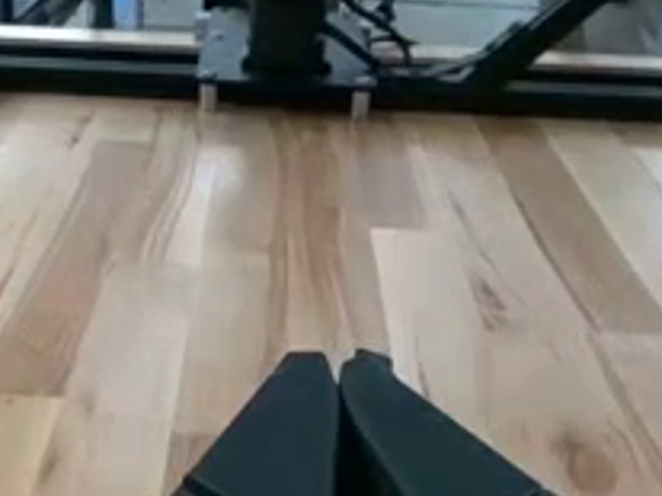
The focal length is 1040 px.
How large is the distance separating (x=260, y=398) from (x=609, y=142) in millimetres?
704

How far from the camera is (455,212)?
0.62 metres

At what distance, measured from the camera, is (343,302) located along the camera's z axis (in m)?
0.51

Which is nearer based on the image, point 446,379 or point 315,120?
point 446,379

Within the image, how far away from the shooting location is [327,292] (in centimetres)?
51.4

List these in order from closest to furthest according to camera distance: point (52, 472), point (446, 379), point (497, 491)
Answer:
point (497, 491) < point (52, 472) < point (446, 379)

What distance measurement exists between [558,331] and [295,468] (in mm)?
432

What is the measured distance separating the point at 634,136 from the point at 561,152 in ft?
0.24

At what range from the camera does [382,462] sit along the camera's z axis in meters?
0.08

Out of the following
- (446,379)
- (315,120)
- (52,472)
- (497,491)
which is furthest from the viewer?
(315,120)

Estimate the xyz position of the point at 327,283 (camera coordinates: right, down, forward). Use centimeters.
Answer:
(-0.3, 1.8, 52.6)

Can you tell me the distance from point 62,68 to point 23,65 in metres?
0.03

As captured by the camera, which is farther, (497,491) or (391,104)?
(391,104)

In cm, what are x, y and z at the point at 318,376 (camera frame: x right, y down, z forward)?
(-0.1, 1.2, 9.9)

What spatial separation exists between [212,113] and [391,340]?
13.45 inches

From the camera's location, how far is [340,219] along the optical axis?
0.60 metres

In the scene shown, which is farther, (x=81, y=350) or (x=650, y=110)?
(x=650, y=110)

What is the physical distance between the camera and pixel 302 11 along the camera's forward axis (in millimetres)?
739

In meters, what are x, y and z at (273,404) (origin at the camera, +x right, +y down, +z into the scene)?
(-0.005, 0.013, 0.089)

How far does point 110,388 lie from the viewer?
422mm

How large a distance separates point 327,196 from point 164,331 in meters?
0.19

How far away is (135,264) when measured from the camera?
53.0 cm

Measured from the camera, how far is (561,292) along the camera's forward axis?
53.2 centimetres
